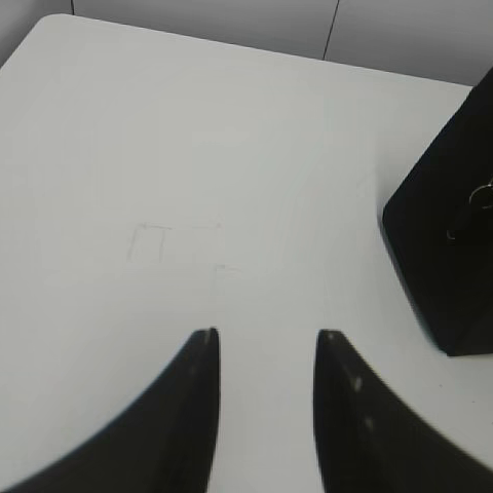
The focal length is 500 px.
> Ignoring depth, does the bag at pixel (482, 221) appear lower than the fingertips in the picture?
no
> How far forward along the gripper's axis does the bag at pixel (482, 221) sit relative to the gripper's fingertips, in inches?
9.6 inches
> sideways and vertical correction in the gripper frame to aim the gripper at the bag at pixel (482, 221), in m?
0.155 meters to the right, then 0.047 meters down
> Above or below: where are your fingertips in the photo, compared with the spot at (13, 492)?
above
